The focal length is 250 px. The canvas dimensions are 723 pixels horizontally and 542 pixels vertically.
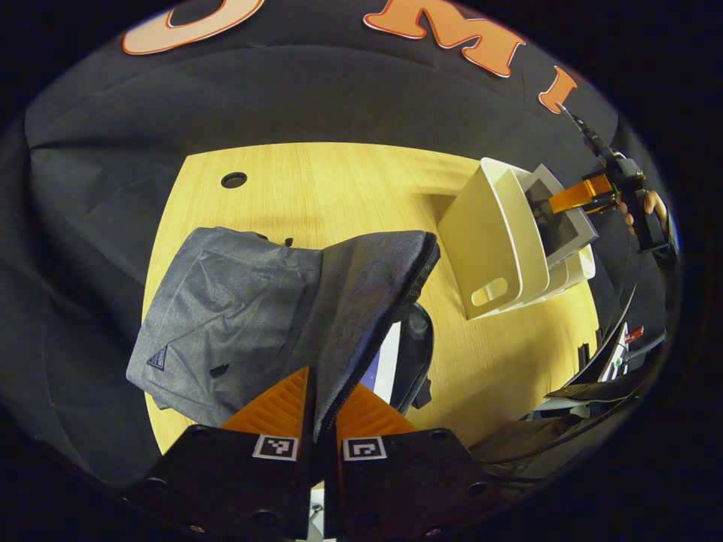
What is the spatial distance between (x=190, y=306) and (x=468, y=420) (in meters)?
0.500

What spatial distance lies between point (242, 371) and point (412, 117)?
693mm

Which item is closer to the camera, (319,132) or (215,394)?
(215,394)

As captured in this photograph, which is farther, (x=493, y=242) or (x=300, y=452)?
(x=493, y=242)

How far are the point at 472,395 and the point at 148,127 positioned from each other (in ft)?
2.905

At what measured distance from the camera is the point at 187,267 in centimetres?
29.1

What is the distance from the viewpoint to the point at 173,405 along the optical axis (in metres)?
0.186

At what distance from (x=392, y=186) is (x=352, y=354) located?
0.487m

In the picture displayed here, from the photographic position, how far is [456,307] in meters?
0.411

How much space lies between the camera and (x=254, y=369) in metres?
0.255

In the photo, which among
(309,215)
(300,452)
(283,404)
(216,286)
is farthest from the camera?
(309,215)

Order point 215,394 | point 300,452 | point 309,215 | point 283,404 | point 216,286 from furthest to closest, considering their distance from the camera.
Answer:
1. point 309,215
2. point 216,286
3. point 215,394
4. point 283,404
5. point 300,452

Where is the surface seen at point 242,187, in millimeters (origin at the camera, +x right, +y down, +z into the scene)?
(-234, -199, 421)

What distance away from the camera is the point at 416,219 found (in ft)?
1.571

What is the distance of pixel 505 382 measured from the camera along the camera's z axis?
0.368 m

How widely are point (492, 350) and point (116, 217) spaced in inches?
41.17

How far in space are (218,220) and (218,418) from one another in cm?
37.2

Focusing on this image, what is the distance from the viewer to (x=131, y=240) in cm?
48.3

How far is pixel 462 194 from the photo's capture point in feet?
1.290

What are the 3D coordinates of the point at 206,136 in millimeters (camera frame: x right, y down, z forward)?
(-335, -364, 388)

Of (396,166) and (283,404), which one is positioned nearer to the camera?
(283,404)

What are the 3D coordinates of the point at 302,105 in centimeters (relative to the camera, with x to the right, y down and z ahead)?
(-10.4, -41.0, 39.3)

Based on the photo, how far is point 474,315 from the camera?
0.390 m
